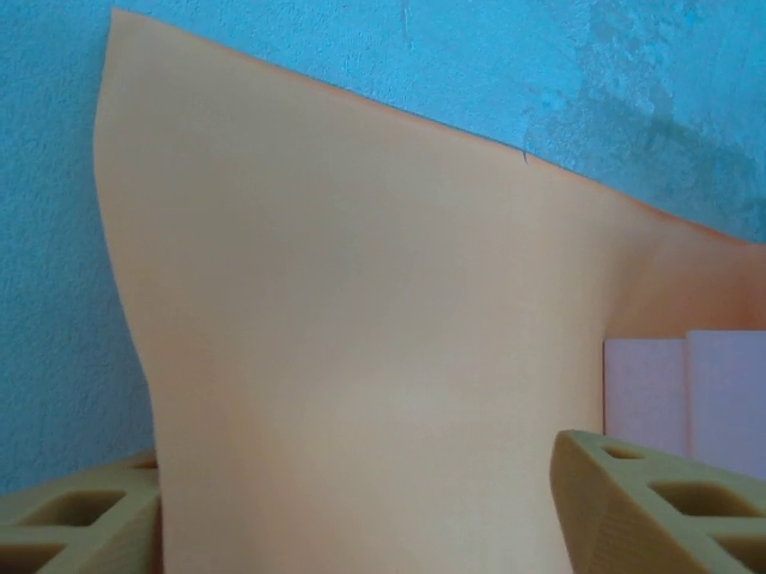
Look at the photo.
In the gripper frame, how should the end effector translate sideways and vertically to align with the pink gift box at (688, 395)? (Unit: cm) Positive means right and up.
(11.9, -4.5)

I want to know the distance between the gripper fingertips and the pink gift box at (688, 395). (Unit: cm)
14.6

